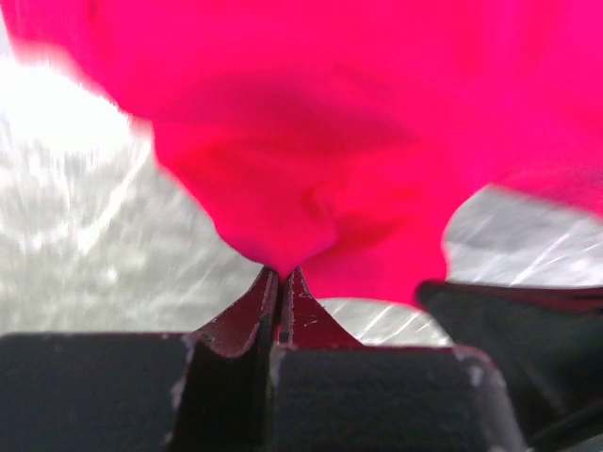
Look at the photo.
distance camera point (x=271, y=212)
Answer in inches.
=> About 7.0 in
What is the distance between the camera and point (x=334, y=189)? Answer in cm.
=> About 20.1 cm
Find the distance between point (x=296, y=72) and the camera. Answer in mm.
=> About 171 mm
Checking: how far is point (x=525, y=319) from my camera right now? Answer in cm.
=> About 16.0 cm
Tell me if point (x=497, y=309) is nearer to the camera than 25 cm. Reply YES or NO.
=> YES
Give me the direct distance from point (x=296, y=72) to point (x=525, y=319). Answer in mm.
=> About 151 mm
